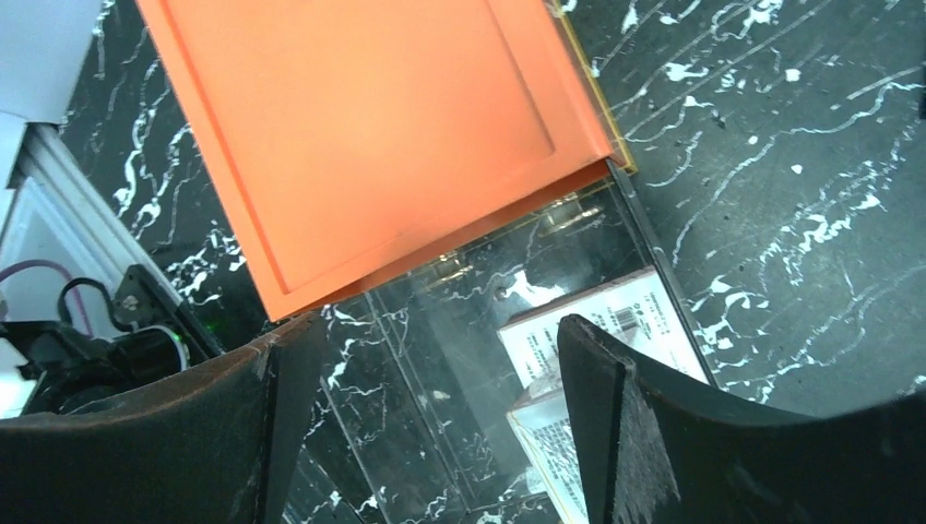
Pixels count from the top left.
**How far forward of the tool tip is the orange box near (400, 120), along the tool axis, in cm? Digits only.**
7.4

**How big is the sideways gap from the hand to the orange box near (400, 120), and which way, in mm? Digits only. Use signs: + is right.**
-15

